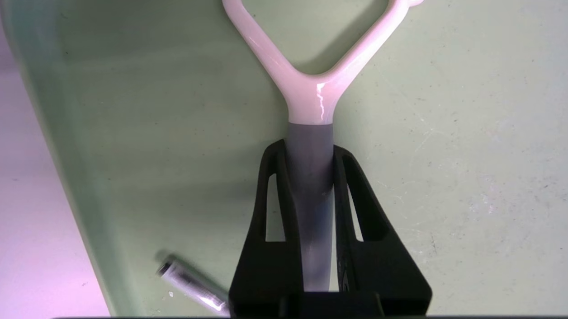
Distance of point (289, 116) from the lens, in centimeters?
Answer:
About 12.8 centimeters.
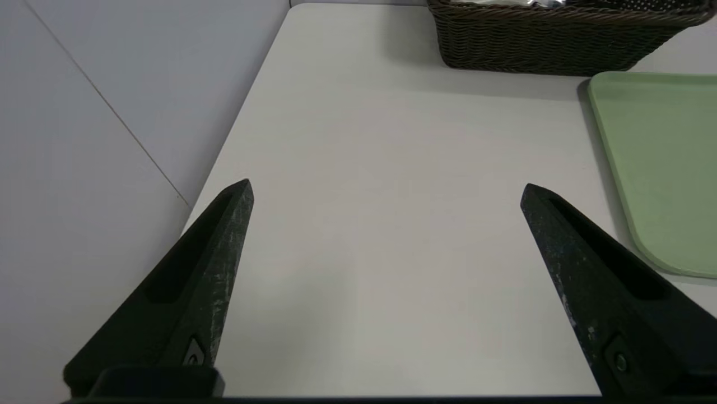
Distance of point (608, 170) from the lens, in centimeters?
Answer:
About 37.4 centimeters.
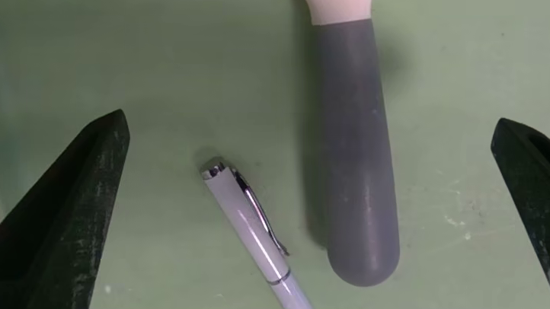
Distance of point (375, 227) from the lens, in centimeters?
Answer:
About 15.1 centimeters.
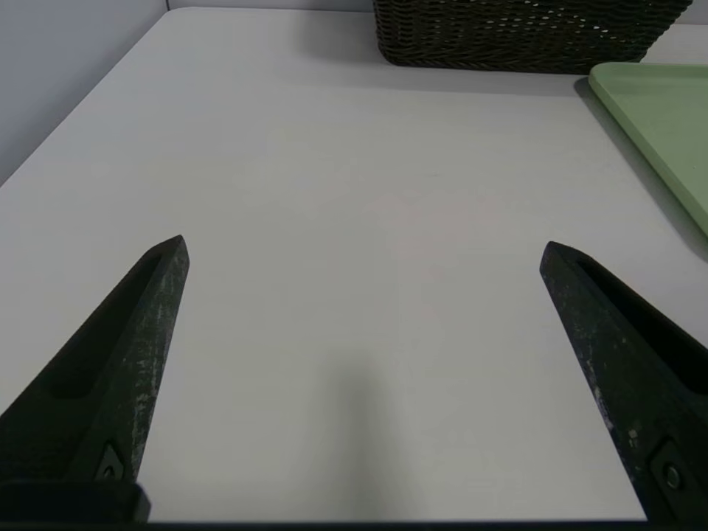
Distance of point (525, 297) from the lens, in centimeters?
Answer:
About 24.2 centimeters.
